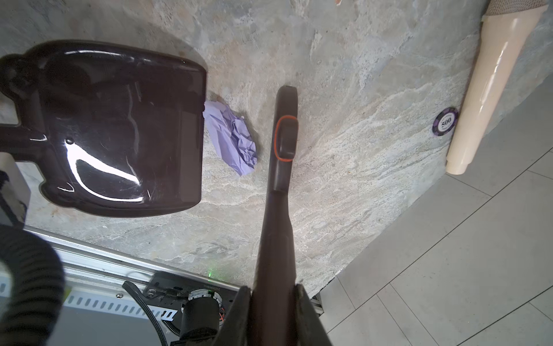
Q: Estimate how far from the lens the glossy dark brown plastic dustpan seen at (119, 128) is. No need to be exact.
A: 20 cm
Q: Need the farther of the point at (380, 129) and the crumpled lilac paper scrap seen at (232, 140) from the camera.
A: the point at (380, 129)
Q: I need to know: is the point at (89, 51) nearer the camera than the point at (125, 174) is?
A: yes
Q: Along the viewing direction, how far away is the point at (225, 16)? No need to be exact.
A: 19 cm
Q: Roughly how far is the glossy dark brown plastic dustpan seen at (119, 128) from the crumpled lilac paper scrap seen at (232, 140) in the actual scene? No need to be exact.
A: 12 cm
